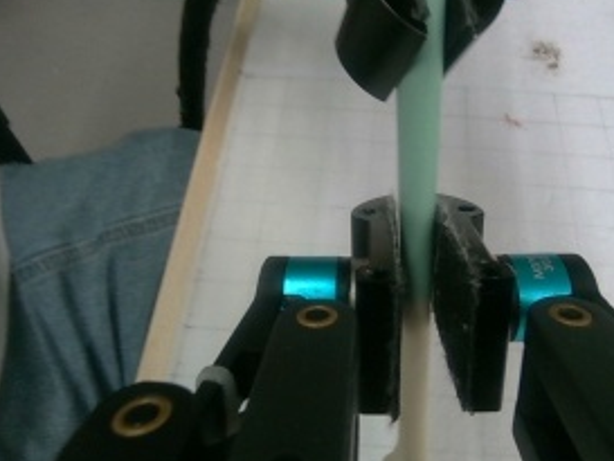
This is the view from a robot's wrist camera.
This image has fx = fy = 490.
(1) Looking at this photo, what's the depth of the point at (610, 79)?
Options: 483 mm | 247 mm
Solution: 247 mm
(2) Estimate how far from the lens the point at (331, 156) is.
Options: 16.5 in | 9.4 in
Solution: 9.4 in
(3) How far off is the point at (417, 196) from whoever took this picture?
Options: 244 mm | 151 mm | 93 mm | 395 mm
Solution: 93 mm
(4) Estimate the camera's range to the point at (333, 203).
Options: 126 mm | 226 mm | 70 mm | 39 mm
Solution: 226 mm
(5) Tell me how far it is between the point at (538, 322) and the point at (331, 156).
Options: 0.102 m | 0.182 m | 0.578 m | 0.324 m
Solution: 0.182 m
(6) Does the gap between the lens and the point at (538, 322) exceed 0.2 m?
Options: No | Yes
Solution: No
